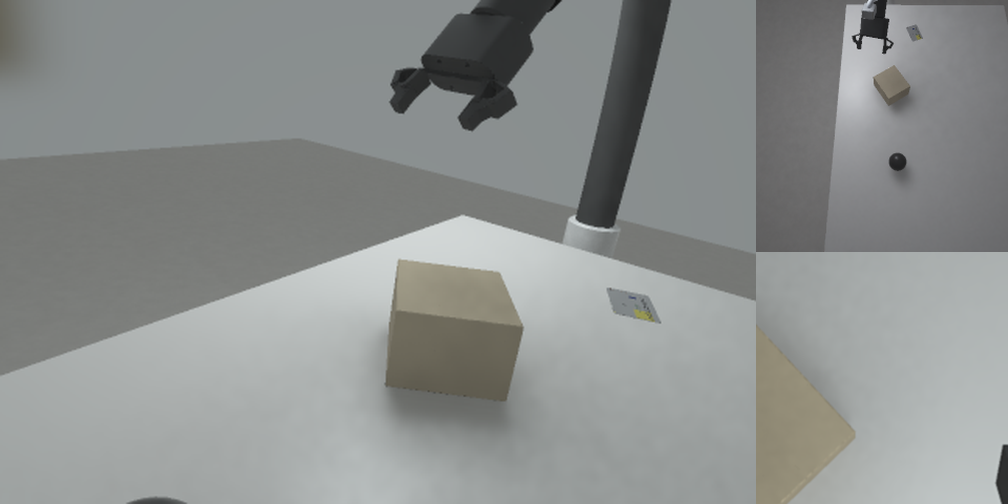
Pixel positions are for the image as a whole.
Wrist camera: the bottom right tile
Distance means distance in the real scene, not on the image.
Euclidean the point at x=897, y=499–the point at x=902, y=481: 1.2 cm
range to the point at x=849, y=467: 35.6 cm
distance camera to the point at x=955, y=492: 35.7 cm
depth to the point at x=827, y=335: 36.9 cm
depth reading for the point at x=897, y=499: 35.4 cm
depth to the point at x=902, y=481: 35.6 cm
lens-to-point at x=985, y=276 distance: 38.2 cm
